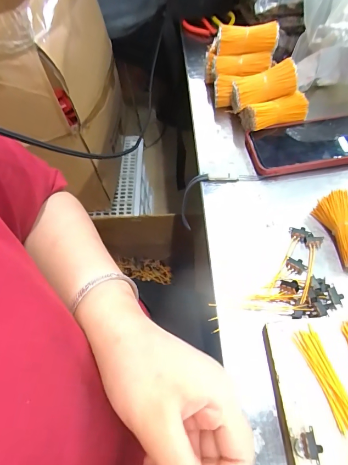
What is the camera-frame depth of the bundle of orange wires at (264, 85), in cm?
41.4
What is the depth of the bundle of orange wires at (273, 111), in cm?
41.4
